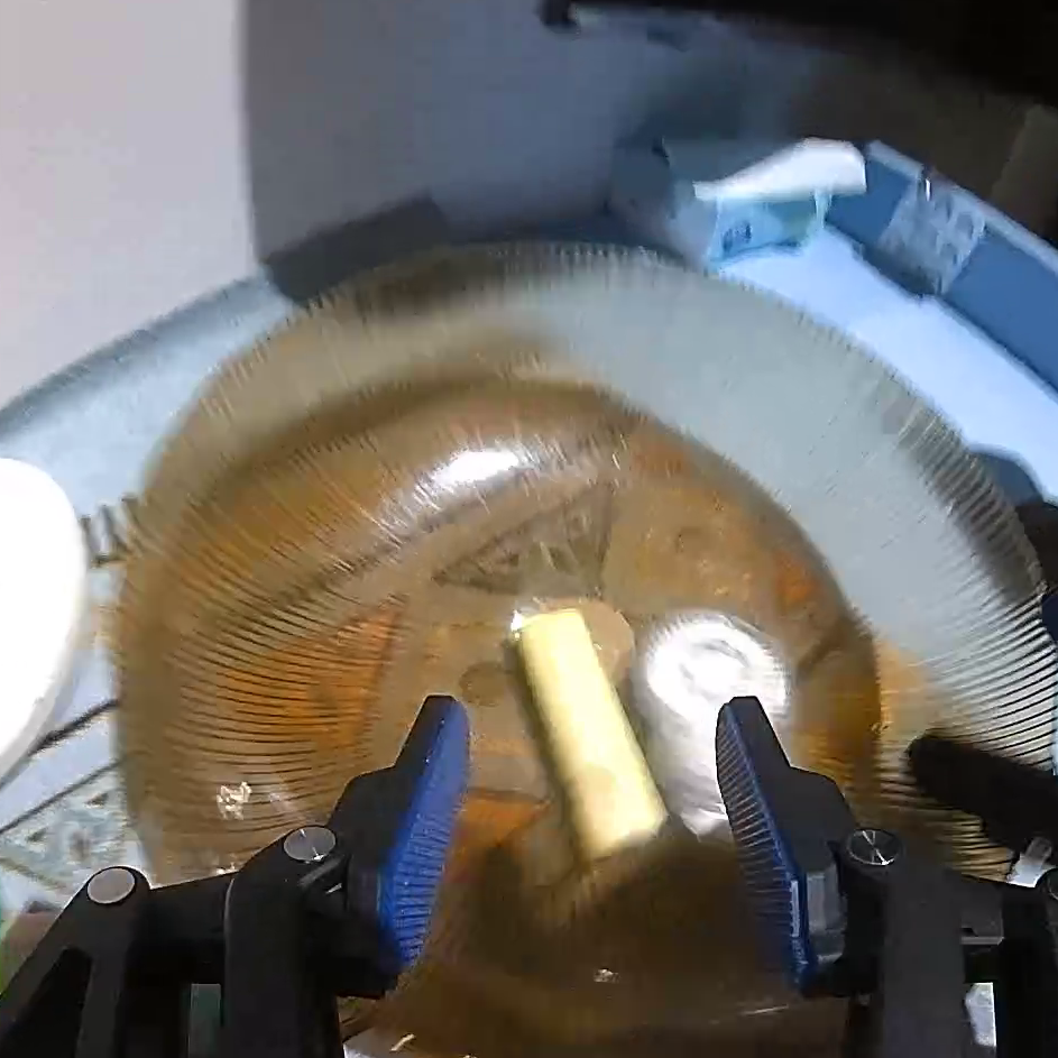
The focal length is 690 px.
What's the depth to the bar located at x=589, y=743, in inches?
The camera is separated from the bar located at x=589, y=743 by 7.8 in.
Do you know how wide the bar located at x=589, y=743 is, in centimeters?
The estimated width of the bar located at x=589, y=743 is 2.7 cm.
